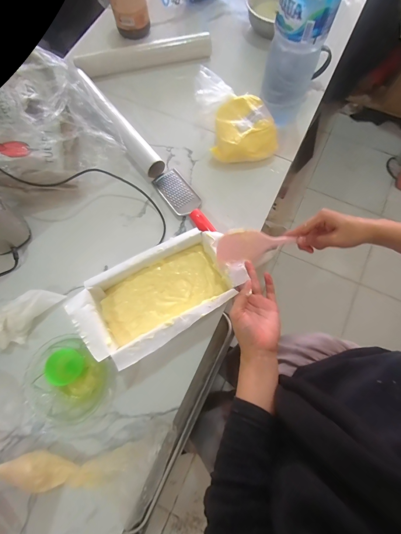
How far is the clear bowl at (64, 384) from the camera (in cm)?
41.5
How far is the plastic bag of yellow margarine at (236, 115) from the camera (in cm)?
53.1
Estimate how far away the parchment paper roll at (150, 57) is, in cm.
62.9
